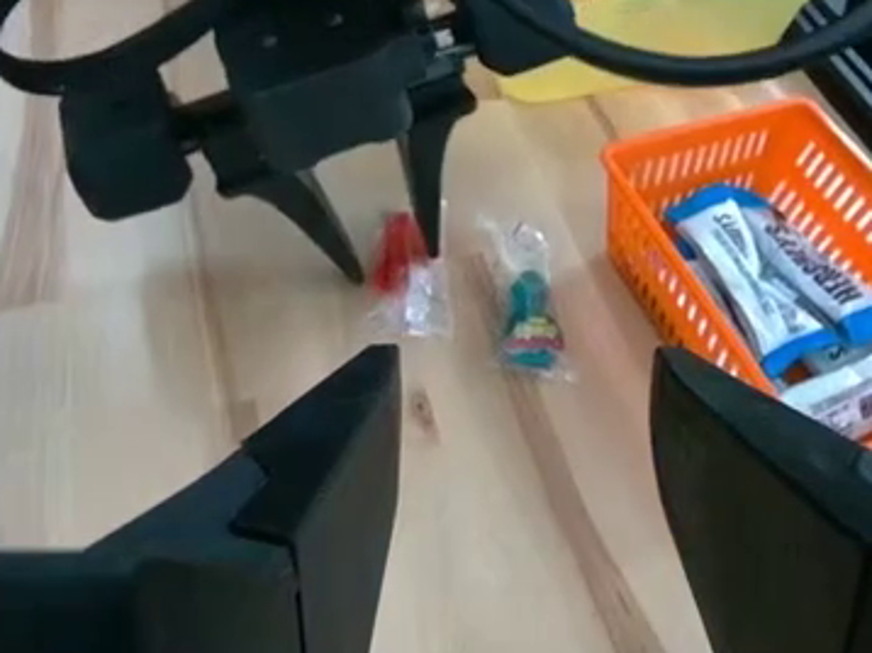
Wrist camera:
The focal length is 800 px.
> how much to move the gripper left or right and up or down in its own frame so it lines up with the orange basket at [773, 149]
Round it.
13 cm right / 3 cm down.
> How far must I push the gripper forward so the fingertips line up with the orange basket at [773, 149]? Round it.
27 cm.
